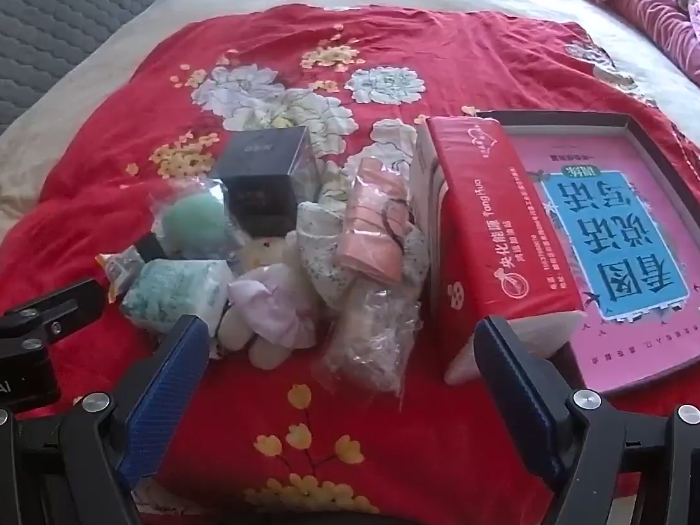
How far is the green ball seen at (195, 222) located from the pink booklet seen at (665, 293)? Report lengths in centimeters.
40.4 centimeters
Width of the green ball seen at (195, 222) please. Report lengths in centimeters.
4.4 centimeters
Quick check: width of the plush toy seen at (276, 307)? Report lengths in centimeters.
6.3 centimeters
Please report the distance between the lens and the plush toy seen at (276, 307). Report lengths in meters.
0.249 meters
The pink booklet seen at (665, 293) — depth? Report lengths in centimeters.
25.6 centimeters
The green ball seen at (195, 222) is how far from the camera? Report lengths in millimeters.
288 millimeters
